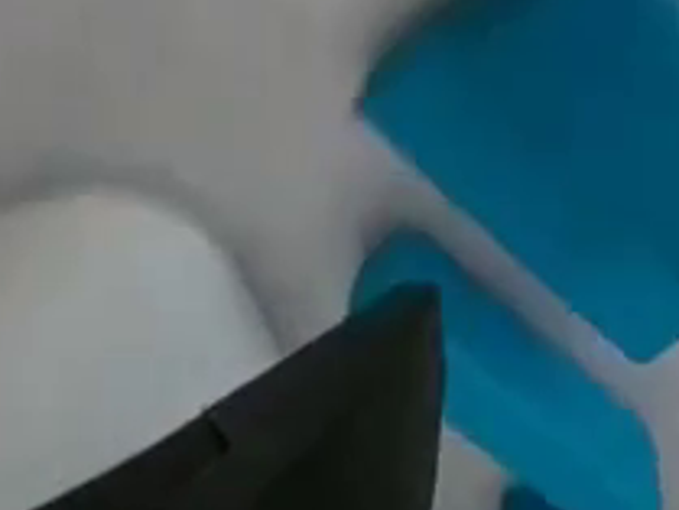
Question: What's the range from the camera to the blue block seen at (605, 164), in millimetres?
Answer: 163

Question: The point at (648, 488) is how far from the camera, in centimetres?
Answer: 21.1

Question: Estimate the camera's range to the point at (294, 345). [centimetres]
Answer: 22.4

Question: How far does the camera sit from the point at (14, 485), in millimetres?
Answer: 145

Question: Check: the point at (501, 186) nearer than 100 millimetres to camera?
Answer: Nope

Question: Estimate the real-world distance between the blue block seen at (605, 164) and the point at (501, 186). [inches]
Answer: 0.7

